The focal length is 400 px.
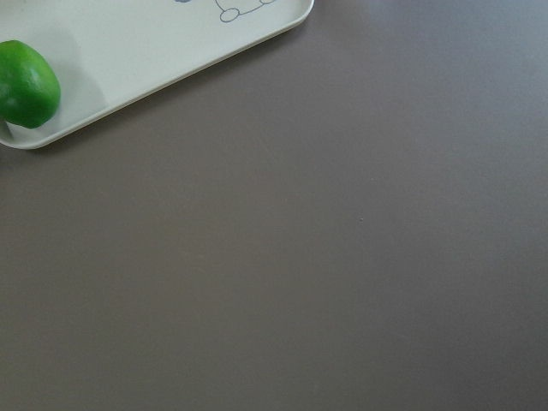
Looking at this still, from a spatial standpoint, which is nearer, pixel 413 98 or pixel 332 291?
pixel 332 291

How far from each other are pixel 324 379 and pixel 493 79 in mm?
313

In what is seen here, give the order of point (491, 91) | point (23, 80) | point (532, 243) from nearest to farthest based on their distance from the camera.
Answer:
point (23, 80) < point (532, 243) < point (491, 91)

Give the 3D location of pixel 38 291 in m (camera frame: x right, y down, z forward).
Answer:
(-0.185, 0.066, 0.313)

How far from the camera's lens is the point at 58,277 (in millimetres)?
316

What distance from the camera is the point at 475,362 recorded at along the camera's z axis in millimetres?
325

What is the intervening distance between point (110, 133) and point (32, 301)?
0.149 meters

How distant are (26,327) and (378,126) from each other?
33.5 cm

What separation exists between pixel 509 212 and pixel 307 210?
18.0 centimetres

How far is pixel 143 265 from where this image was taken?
1.055ft

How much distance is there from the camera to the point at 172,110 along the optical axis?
1.141 ft

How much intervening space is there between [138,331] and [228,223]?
0.110 meters

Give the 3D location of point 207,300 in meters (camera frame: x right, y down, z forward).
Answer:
(-0.054, 0.074, 0.320)

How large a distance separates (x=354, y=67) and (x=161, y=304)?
10.59 inches

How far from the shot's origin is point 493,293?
1.106 feet

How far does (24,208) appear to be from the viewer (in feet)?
1.062

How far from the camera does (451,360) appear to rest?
324 millimetres

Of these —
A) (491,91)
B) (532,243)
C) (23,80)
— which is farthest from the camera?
(491,91)

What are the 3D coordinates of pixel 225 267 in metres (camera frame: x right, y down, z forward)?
(-0.040, 0.049, 0.326)

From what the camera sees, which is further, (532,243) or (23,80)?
(532,243)

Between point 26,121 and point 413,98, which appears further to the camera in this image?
point 413,98

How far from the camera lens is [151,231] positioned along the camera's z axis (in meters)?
0.327

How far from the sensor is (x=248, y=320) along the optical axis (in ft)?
1.048
